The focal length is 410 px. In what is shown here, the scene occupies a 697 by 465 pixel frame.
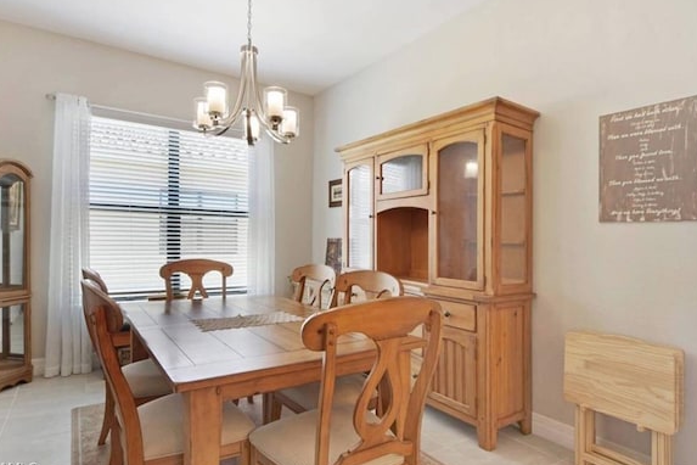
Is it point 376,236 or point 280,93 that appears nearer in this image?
point 280,93

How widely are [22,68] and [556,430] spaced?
4642mm

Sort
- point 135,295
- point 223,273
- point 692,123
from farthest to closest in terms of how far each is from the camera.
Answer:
point 135,295
point 223,273
point 692,123

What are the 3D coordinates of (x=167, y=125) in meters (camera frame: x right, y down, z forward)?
(-1.73, -1.02, 3.92)

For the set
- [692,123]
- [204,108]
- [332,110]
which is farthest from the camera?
[332,110]

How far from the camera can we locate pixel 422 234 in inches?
131

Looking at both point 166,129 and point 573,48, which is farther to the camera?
point 166,129

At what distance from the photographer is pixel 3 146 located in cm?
325

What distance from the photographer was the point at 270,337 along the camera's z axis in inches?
69.7

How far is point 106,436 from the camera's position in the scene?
2289mm

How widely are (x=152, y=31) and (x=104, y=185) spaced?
140 centimetres

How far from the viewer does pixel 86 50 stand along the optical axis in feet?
11.6

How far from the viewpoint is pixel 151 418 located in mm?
1562

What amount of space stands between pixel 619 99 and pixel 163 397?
2.64 m

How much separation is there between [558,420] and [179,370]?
2.16 meters

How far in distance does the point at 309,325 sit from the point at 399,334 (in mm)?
288

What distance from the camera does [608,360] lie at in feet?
6.64

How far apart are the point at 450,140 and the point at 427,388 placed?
5.49 feet

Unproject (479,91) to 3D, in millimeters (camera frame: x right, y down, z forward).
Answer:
(921, -987, 2905)

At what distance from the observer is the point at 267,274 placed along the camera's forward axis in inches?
172

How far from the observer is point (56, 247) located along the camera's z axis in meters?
3.36

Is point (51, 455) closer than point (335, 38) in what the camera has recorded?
Yes

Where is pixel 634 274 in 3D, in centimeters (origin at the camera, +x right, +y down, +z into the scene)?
(145, 21, 212)
